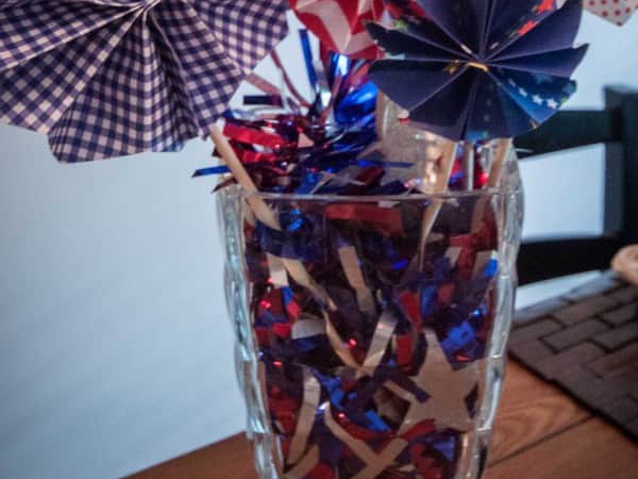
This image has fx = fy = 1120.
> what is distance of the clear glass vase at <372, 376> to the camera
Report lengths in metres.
The camera is 0.600 metres from the clear glass vase at <372, 376>.
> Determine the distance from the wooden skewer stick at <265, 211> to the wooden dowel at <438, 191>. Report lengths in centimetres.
About 9.6 centimetres.
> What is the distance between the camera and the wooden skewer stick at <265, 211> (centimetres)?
I'd estimate 58.6 centimetres.
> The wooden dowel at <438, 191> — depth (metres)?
It's roughly 0.606 metres from the lens.
